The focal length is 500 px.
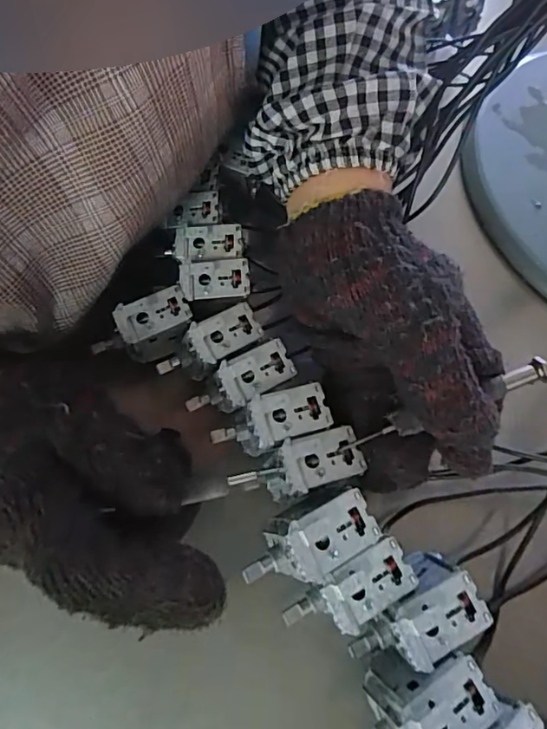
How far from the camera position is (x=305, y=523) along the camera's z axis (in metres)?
0.223

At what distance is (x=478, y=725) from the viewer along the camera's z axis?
0.736ft

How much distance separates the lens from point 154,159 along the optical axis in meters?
0.208

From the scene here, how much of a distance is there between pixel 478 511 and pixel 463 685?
0.115m

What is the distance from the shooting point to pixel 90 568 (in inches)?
7.26

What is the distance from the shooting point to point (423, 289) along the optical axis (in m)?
0.217

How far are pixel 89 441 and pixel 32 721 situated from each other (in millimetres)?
463

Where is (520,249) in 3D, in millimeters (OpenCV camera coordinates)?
(168, -82, 350)

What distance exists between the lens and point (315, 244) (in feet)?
0.766

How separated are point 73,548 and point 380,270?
0.158m

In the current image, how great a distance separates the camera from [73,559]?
0.183 meters

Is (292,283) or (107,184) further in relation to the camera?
(292,283)

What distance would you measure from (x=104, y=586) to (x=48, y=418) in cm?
6.2

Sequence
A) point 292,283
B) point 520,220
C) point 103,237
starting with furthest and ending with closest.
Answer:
point 520,220 > point 292,283 > point 103,237

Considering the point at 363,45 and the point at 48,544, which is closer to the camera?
the point at 48,544

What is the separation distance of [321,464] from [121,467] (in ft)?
0.298

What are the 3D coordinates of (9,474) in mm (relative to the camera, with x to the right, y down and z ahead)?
(-99, 39, 192)

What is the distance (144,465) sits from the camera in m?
0.205

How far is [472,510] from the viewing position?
0.328m

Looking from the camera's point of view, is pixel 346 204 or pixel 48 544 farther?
pixel 346 204

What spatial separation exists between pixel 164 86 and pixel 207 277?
4.30 inches

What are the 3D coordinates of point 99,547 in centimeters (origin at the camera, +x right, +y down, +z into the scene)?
(-6.2, 6.1, 18.9)

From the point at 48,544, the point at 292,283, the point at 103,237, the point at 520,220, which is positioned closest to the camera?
the point at 48,544
